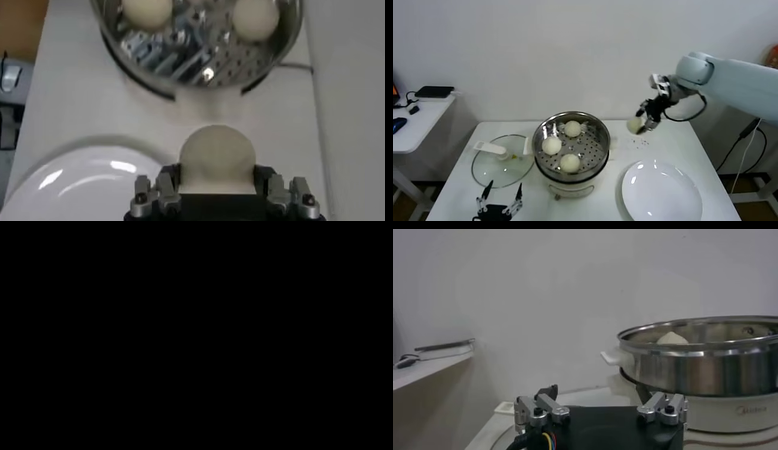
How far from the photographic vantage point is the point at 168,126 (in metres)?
0.507

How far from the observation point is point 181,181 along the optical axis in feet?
0.718

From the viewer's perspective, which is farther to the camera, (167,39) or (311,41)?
(311,41)

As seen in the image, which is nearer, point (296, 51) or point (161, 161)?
point (161, 161)

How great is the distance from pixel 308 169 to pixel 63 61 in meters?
0.549

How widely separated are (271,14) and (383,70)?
20.6cm

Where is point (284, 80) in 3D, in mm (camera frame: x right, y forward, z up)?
(209, 565, 68)

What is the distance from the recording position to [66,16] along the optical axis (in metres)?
0.545

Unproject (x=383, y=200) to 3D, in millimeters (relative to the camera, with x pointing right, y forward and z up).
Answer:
(303, 383, -143)

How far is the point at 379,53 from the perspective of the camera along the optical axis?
0.402 meters

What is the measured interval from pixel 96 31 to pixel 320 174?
1.840 feet

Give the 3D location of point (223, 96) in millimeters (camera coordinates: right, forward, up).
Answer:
(40, 323, 19)

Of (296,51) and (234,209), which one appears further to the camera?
(296,51)

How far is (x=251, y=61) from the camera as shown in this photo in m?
0.403

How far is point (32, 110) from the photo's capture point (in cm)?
48.3

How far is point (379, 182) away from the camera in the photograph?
0.392 m

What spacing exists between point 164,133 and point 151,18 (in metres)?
0.220

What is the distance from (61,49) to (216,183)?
466 mm

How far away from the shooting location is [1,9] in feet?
4.448

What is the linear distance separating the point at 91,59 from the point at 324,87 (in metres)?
0.499

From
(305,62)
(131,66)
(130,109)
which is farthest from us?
(305,62)

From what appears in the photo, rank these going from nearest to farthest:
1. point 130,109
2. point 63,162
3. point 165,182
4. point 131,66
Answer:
point 165,182 → point 131,66 → point 63,162 → point 130,109

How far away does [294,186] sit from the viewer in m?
0.171
